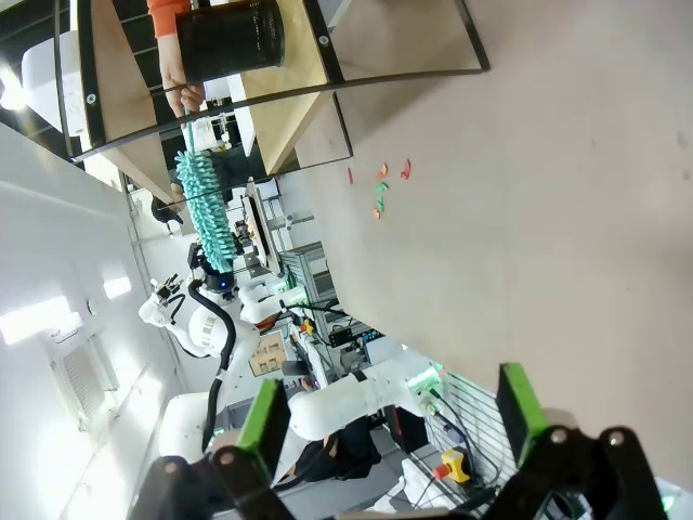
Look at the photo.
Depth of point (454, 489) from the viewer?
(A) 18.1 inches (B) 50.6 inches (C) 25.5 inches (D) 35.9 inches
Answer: D
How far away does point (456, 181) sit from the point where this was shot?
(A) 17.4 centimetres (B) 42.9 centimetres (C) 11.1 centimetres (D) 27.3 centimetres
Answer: B
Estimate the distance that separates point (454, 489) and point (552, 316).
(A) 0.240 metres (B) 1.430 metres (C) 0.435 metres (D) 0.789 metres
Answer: D
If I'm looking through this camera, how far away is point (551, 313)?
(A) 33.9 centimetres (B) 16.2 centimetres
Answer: A
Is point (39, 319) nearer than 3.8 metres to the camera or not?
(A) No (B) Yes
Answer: B
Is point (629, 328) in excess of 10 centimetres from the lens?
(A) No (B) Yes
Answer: B
